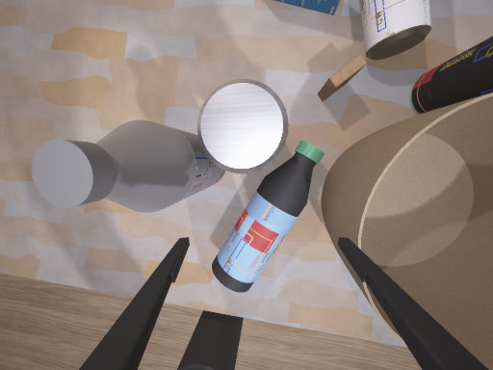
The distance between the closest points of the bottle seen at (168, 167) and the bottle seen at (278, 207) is 4.7 cm.
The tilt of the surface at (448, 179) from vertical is 90 degrees.
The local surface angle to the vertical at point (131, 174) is 28 degrees.
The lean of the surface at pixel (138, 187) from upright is 28 degrees.
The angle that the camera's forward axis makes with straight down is 10 degrees.
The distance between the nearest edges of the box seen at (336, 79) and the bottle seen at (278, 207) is 5.5 cm.
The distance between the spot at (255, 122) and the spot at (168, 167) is 6.5 cm.
